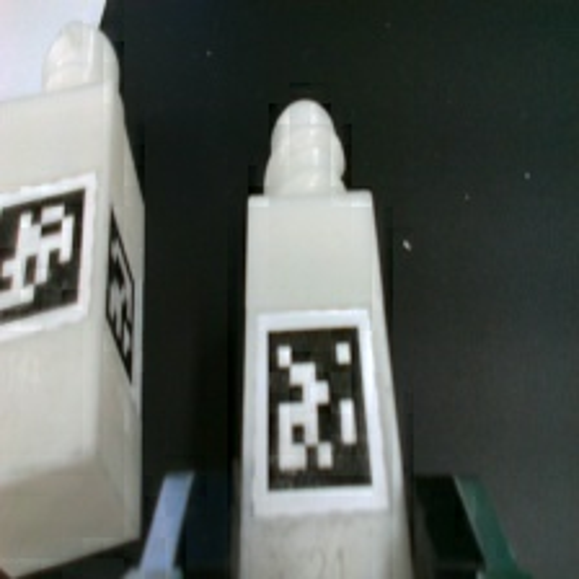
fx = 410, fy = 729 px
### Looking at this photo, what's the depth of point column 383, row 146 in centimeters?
14.7

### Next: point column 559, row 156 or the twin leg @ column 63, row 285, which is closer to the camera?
twin leg @ column 63, row 285

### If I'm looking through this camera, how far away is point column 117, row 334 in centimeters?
9.5

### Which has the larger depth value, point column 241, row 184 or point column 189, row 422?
point column 241, row 184

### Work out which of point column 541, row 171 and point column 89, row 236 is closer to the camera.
point column 89, row 236

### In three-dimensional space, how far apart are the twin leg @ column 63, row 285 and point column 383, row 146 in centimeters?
10.5

